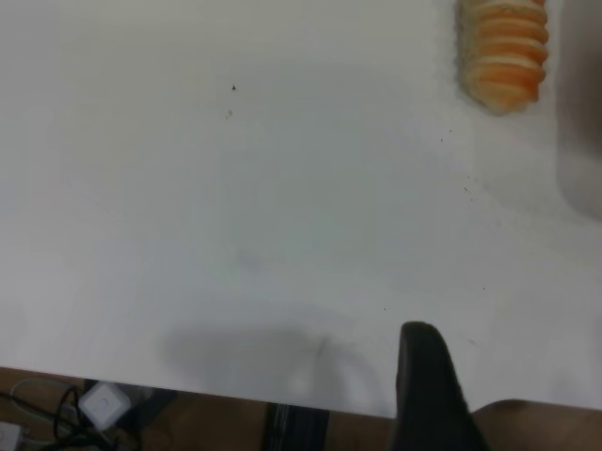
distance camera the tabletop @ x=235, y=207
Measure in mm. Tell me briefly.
434 millimetres or so.

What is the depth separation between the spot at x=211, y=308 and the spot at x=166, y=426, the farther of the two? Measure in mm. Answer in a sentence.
The spot at x=166, y=426 sits 694 millimetres further back.

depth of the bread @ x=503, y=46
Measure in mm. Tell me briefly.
Roughly 429 millimetres.

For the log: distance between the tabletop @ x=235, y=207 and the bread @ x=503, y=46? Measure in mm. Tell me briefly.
Somewhere around 231 millimetres.

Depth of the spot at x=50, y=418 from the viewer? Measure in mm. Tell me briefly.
Estimated at 1068 millimetres.

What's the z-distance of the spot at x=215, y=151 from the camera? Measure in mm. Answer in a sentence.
I'd estimate 442 millimetres.

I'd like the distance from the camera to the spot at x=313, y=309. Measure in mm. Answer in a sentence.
I'd estimate 421 millimetres.

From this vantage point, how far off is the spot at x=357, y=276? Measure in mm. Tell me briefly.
Roughly 428 millimetres from the viewpoint.

